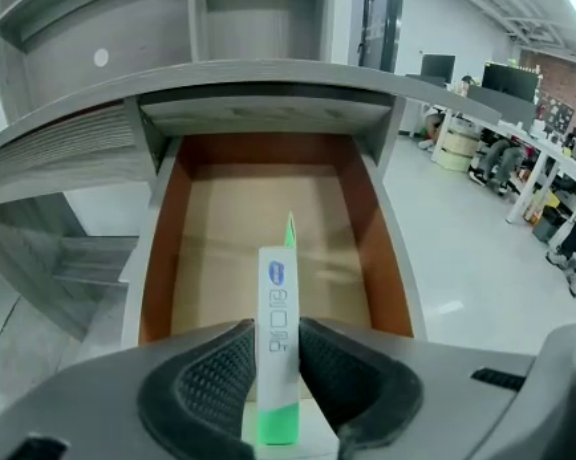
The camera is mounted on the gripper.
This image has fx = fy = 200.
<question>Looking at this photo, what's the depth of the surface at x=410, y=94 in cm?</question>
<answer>approx. 10.6 cm</answer>
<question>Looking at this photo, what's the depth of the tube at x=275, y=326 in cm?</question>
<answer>approx. 10.6 cm</answer>
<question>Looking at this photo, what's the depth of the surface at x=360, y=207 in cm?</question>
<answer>approx. 19.2 cm</answer>
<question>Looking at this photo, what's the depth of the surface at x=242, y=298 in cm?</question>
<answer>approx. 17.2 cm</answer>
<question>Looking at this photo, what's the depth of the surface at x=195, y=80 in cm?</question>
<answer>approx. 8.7 cm</answer>
